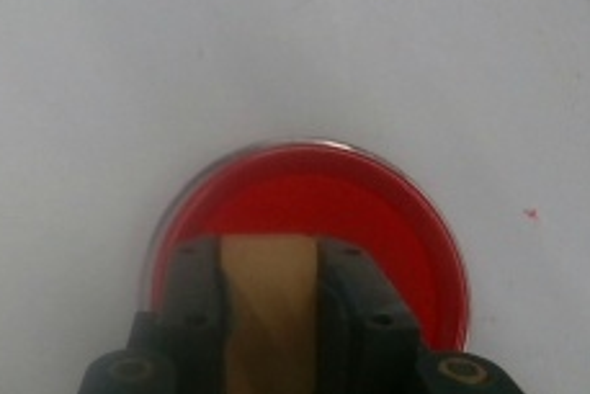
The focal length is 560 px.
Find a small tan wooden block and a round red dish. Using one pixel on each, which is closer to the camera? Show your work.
Small tan wooden block: at (269, 261), depth ≈ 9.6 cm
Round red dish: at (313, 186), depth ≈ 13.8 cm
Compare the depths: 9.6 < 13.8
Closer: small tan wooden block
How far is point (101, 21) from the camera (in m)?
0.148
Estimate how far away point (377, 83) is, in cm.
15.6
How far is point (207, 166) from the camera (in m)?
0.147
